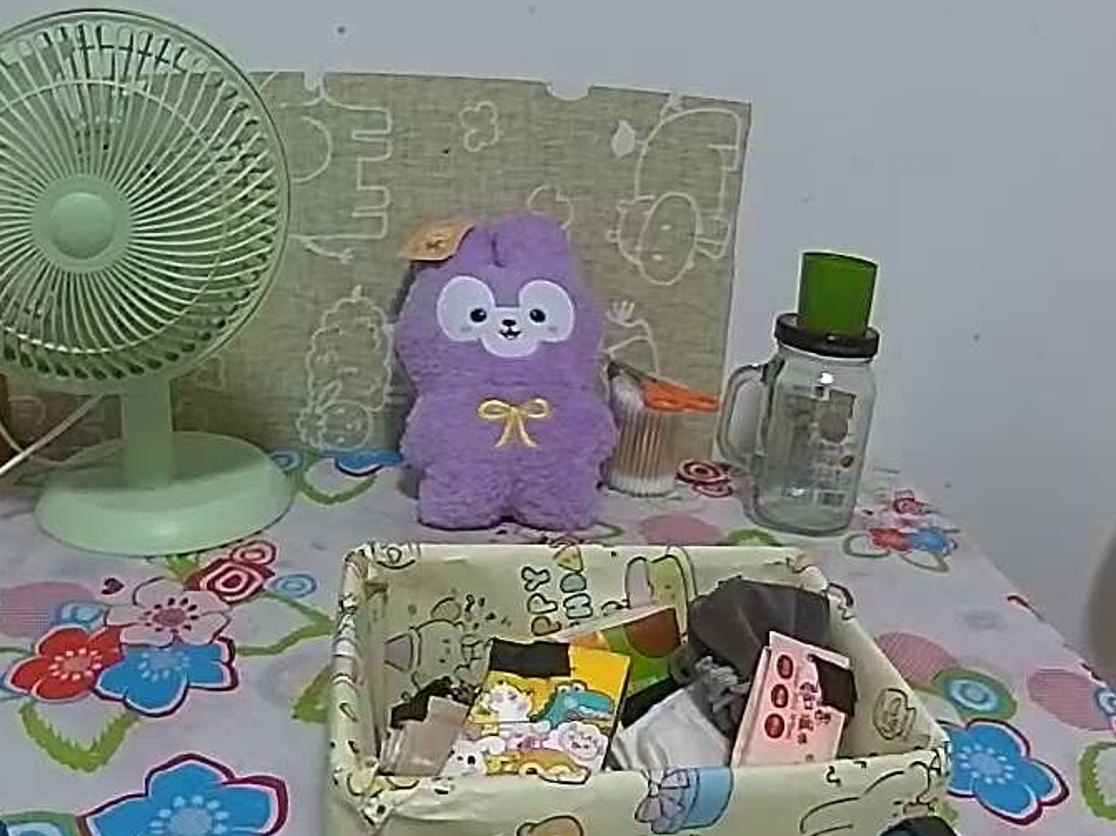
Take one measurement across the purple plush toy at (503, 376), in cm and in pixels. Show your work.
Actual size ≈ 13.1 cm
Edge pixels: (407, 381), (601, 371)
Apparent size = √((601 - 407)² + (381 - 371)²) = 194 px
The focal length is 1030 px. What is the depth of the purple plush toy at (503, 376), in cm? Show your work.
Depth = focal length · actual size / apparent size = 1030 · 13.1 / 194 = 69.6 cm
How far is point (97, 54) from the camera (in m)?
0.470
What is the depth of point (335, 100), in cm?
69.7
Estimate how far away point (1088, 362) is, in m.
0.791
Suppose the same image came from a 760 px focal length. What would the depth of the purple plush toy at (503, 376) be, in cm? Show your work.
Depth = focal length · actual size / apparent size = 760 · 13.1 / 194 = 51.3 cm
